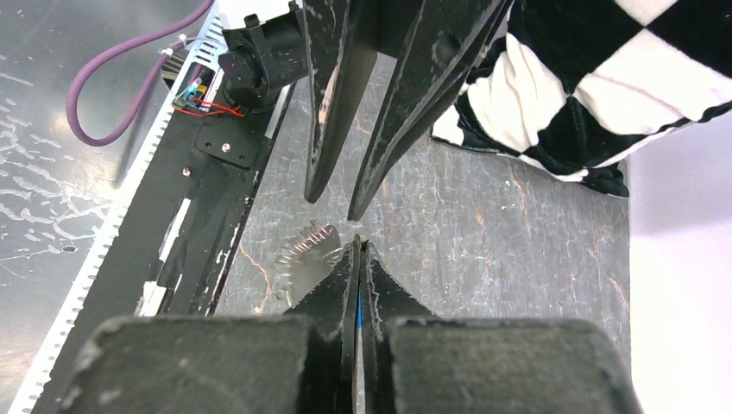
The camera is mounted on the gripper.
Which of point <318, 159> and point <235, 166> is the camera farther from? Point <235, 166>
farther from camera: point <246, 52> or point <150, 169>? Point <150, 169>
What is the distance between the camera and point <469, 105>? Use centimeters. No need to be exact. About 59 centimeters
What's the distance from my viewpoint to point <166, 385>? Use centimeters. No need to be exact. About 3 centimeters
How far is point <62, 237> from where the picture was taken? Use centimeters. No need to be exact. About 36 centimeters
